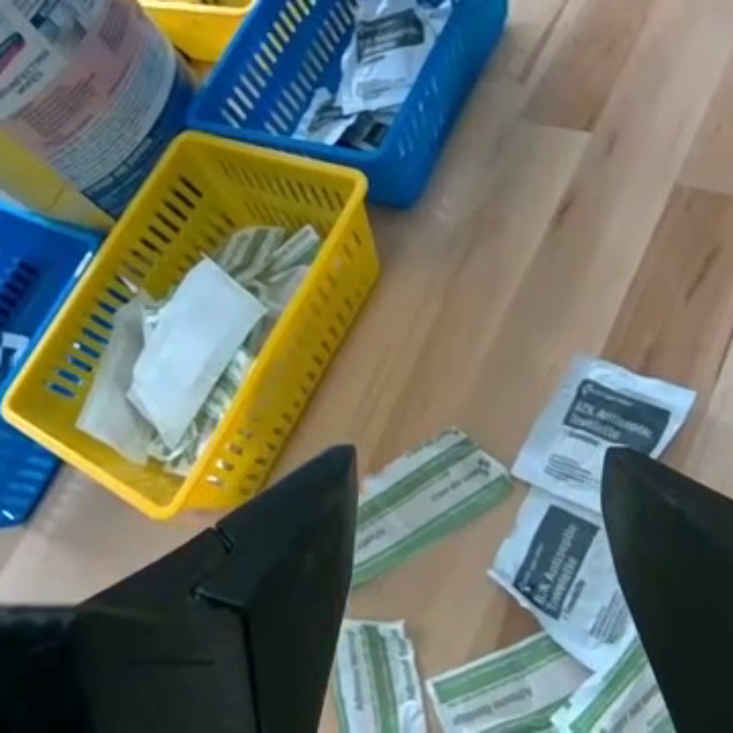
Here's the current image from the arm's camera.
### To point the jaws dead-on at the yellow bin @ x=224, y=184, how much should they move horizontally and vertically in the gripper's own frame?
Aligning the claw with the yellow bin @ x=224, y=184 in the gripper's own frame takes 0.108 m left and 0.032 m up.

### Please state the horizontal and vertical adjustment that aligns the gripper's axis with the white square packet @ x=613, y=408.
To line the gripper up with the white square packet @ x=613, y=408 in its own frame, it should move 0.062 m right and 0.042 m down.

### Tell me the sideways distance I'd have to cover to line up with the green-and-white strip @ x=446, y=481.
It comes to 0.001 m left.

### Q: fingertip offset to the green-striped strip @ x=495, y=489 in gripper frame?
The fingertips need to go 0.018 m right, 0.074 m down and 0.127 m forward.

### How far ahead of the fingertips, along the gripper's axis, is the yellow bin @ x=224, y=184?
That'd be 0.237 m.

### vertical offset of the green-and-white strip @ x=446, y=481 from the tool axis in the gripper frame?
In the gripper's frame, the vertical correction needed to align with the green-and-white strip @ x=446, y=481 is 0.073 m down.

